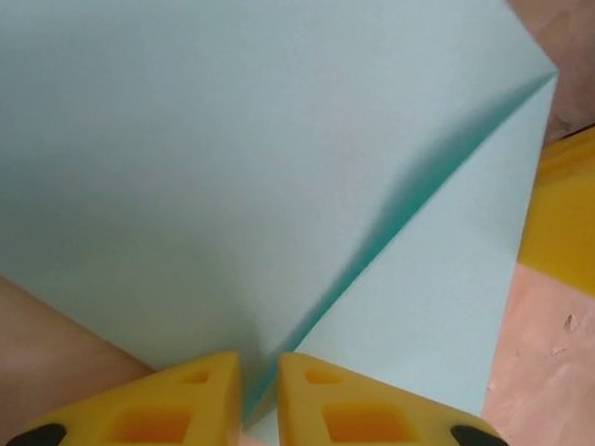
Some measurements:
1. Is the paper at (x=159, y=104) less than 1 inch from where the fingers end?
No
